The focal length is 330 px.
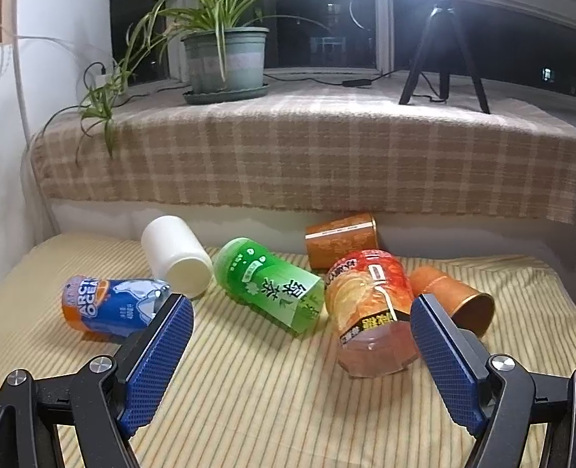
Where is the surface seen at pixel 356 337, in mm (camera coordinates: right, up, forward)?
(50, -77, 230)

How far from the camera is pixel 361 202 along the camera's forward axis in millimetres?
395

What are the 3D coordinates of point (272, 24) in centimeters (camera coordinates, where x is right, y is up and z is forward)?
(-6.0, 72.2, 96.2)

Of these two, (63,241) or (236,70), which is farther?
(63,241)

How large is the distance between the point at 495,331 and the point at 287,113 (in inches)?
13.18

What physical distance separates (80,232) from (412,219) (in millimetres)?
559

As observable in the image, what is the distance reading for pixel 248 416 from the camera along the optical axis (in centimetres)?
23.6

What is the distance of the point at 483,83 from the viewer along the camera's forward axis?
0.874 meters

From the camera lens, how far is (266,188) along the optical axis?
0.409 meters

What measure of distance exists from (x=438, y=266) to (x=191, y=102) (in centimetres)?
42.4

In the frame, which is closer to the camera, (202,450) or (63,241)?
(202,450)

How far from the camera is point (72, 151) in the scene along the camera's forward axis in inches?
17.42

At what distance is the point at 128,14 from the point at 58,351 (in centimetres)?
90.3

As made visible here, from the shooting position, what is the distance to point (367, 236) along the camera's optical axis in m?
0.361

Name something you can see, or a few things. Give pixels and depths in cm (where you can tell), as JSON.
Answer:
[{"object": "potted plant", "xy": [224, 59], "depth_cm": 36.7}, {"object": "green cup", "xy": [269, 287], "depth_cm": 30.6}, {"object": "orange cup", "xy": [454, 300], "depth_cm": 24.6}, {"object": "window sill", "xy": [308, 154]}, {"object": "blue-orange Arctic Ocean cup", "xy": [113, 308], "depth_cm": 27.8}, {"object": "red-orange cup", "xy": [369, 313], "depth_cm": 23.5}]

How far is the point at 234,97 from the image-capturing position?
0.446 m

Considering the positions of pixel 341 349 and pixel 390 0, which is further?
pixel 390 0

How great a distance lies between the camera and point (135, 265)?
0.427 metres
